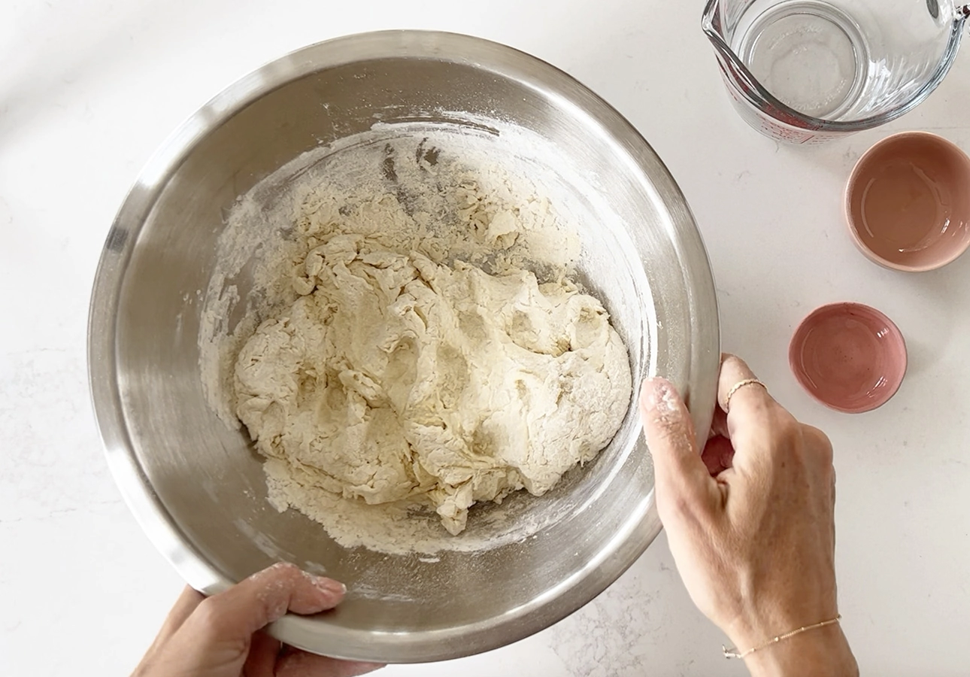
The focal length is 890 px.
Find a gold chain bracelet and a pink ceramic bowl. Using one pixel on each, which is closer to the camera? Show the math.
Gold chain bracelet: pixel (776, 639), depth ≈ 37.6 cm
Pink ceramic bowl: pixel (849, 357), depth ≈ 48.8 cm
Comparison: 37.6 < 48.8
Closer to the camera: gold chain bracelet
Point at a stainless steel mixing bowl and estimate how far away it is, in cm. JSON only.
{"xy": [219, 458], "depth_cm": 44.1}
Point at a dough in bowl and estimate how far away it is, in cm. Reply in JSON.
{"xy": [431, 379], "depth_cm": 46.6}
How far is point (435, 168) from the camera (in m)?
0.47
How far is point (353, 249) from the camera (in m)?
0.48
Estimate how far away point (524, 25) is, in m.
0.50
